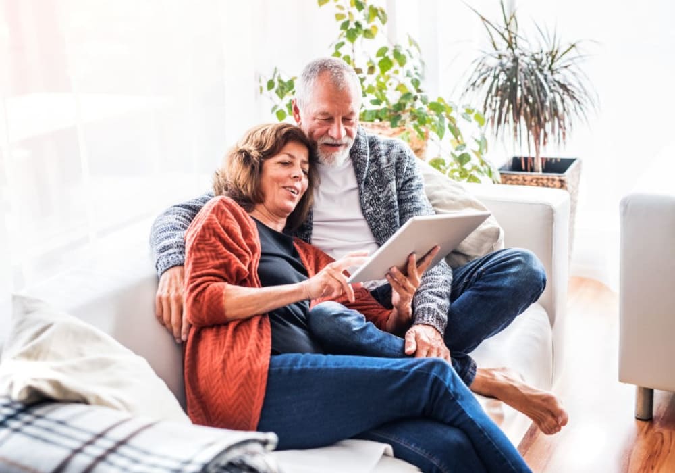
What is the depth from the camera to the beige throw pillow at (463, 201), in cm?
235.7
